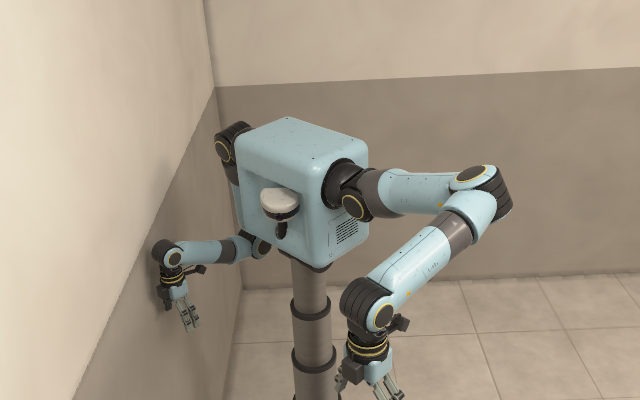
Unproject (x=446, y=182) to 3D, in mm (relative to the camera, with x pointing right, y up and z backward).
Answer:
(234, 32, -1079)

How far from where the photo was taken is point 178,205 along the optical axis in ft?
6.571

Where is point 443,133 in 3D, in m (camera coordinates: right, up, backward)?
(0.621, 0.334, -2.931)

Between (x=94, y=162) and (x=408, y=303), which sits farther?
(x=408, y=303)

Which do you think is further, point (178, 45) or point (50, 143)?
point (178, 45)

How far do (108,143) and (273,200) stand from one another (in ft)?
1.356

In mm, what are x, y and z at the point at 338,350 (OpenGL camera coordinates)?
(93, -754, -2922)

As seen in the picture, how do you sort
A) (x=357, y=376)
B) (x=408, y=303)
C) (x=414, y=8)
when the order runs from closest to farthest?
1. (x=357, y=376)
2. (x=414, y=8)
3. (x=408, y=303)

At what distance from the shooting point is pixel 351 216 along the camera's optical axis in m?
1.353

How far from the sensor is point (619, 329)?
2.964 metres

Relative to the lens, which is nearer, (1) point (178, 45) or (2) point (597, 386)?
(1) point (178, 45)

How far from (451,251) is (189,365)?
139.8cm

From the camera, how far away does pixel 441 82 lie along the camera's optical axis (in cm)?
280.2

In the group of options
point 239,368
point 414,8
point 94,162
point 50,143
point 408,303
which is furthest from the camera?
point 408,303

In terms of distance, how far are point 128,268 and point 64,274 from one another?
0.362 meters

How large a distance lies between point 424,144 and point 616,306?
4.479ft

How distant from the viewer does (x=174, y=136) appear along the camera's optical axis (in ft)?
6.572

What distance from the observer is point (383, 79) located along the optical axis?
2791 millimetres

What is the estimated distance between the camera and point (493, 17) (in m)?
2.658

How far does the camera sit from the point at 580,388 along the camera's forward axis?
2.642 metres

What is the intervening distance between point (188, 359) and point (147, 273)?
548 mm

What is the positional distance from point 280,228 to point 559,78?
1909 mm

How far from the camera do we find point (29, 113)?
1016 mm
